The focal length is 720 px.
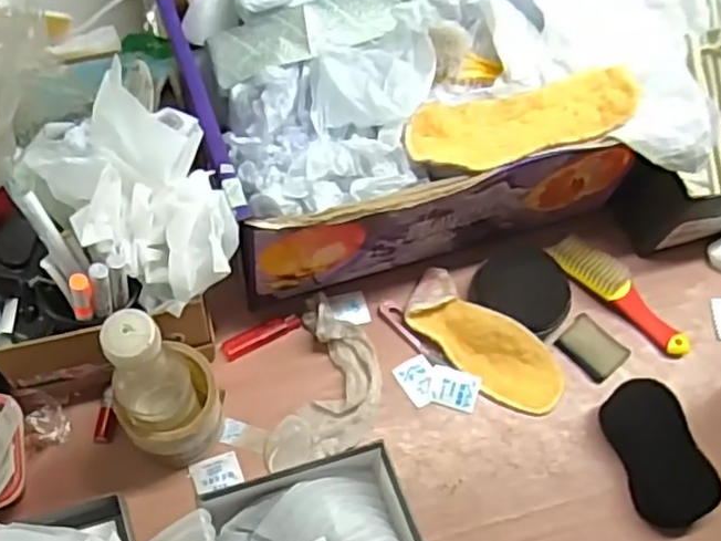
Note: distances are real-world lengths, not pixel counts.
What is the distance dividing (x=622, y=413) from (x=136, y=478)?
44.8 cm

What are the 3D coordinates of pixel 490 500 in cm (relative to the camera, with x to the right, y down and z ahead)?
(11.6, 21.0, 64.6)

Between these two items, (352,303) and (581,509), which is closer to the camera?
(581,509)

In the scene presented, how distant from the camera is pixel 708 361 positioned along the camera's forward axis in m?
0.746

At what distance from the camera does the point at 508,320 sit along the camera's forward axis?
700 mm

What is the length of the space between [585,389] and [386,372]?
0.619 ft

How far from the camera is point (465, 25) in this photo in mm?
732

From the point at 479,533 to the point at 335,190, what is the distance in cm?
32.5

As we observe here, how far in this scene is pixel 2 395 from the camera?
1.914 ft

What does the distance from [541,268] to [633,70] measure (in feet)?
0.603

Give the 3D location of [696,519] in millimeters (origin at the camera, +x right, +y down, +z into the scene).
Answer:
(286, 218, 635)

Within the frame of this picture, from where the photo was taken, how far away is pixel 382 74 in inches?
25.72

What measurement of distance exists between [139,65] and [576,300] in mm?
480

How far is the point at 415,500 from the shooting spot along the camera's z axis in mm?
636

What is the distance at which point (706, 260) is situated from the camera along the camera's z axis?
0.789m

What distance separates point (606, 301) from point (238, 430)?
380 mm

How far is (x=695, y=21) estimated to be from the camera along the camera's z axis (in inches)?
34.96

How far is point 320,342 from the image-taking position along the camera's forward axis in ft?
2.301

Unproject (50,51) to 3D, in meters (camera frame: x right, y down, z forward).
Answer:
(-0.291, -0.200, 0.684)
